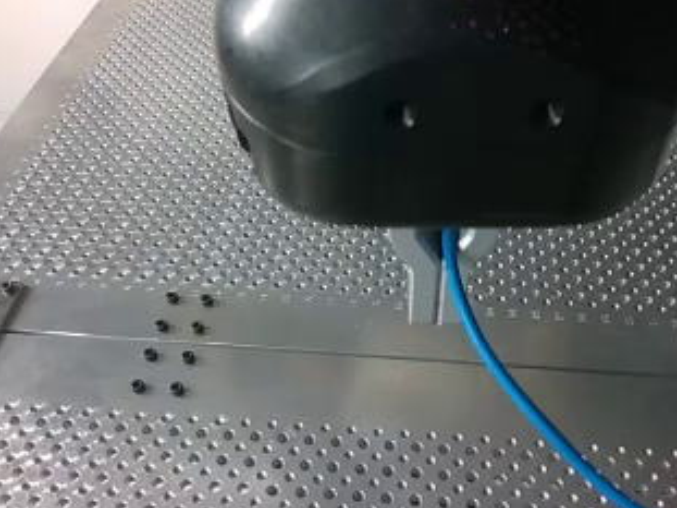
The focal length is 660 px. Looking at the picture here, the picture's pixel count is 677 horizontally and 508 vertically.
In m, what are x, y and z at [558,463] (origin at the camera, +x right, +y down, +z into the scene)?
(0.160, 0.152, 0.467)

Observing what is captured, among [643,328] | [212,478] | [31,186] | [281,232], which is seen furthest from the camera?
[31,186]

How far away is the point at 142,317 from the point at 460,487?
0.299 meters

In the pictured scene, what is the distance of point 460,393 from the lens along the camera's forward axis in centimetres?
51.1

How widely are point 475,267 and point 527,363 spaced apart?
0.369 feet

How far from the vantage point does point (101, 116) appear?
2.563ft

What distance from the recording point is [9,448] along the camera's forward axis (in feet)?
1.620

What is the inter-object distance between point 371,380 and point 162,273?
22.0 centimetres

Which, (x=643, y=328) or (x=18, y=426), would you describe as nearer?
(x=18, y=426)

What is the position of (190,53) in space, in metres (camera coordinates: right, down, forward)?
(-0.188, -0.256, 0.876)

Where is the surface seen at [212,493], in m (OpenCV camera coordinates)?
(-0.087, 0.166, 0.462)

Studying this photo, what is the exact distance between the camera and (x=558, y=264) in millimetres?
603

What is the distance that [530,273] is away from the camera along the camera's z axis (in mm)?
597

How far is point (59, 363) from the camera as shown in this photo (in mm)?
545

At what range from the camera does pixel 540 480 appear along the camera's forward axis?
45.8 cm

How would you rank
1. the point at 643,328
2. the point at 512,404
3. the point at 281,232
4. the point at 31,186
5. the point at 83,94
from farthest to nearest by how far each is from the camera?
the point at 83,94 > the point at 31,186 > the point at 281,232 > the point at 643,328 > the point at 512,404

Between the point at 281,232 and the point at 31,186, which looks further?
the point at 31,186

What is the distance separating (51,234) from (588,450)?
51.3cm

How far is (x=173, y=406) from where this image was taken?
512mm

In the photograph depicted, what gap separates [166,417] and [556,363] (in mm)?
310

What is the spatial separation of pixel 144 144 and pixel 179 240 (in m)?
0.162

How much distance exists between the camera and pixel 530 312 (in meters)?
0.564

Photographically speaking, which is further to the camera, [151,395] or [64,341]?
[64,341]
